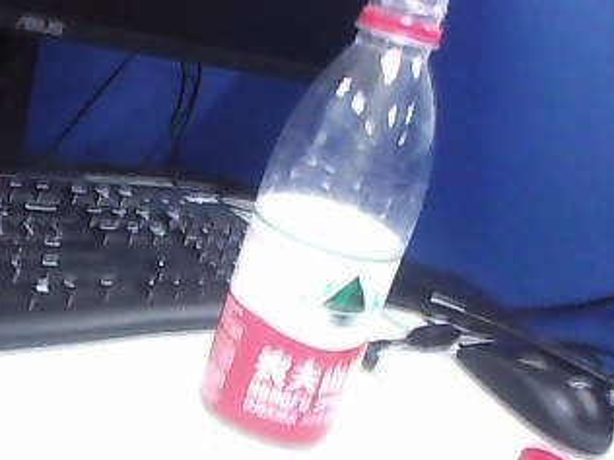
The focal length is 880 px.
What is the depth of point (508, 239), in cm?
83.6
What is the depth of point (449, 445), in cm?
48.4
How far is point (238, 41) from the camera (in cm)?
59.5
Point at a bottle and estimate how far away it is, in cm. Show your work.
Location: (346, 179)
Endpoints: (263, 181), (409, 236)
Size in the image = √((409 - 263)² + (236 - 181)²) = 156 px
Actual size ≈ 6.0 cm
Depth = focal length · actual size / size in the image = 880 · 6.0 / 156 = 33.8 cm
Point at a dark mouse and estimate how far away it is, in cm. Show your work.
Location: (562, 402)
Endpoints: (457, 353), (613, 431)
Size in the image = √((613 - 457)² + (431 - 353)²) = 174 px
Actual size ≈ 10.7 cm
Depth = focal length · actual size / size in the image = 880 · 10.7 / 174 = 54.1 cm
